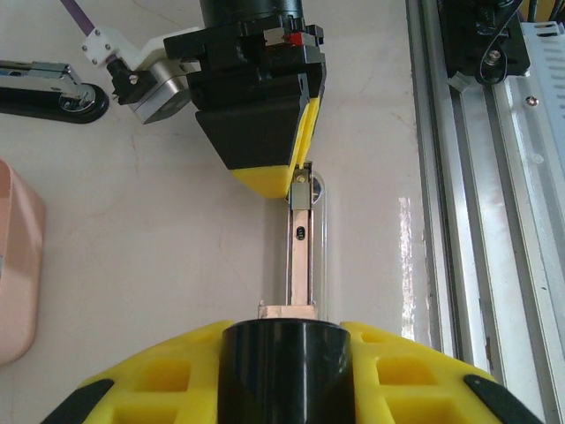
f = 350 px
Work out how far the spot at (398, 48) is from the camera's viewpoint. About 317 millimetres
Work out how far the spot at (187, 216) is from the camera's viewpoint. About 250 millimetres
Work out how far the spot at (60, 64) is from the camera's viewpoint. About 259 millimetres
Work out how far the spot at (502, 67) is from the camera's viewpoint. About 296 millimetres
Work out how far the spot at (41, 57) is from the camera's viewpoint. About 309 millimetres
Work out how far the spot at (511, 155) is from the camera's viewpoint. About 274 millimetres
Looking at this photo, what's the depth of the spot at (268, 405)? About 60 millimetres
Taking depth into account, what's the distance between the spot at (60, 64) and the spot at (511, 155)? About 357 millimetres
